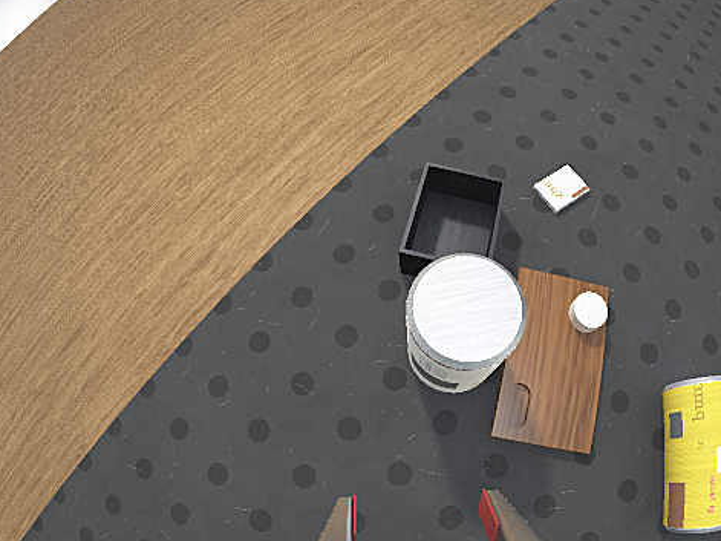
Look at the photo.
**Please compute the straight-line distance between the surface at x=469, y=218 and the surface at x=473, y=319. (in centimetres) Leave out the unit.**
17

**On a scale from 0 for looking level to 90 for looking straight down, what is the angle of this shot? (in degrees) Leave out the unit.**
66

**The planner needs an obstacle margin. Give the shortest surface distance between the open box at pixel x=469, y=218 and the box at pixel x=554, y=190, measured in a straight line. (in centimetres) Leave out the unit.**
4

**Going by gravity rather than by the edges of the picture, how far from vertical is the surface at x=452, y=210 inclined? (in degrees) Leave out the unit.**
90

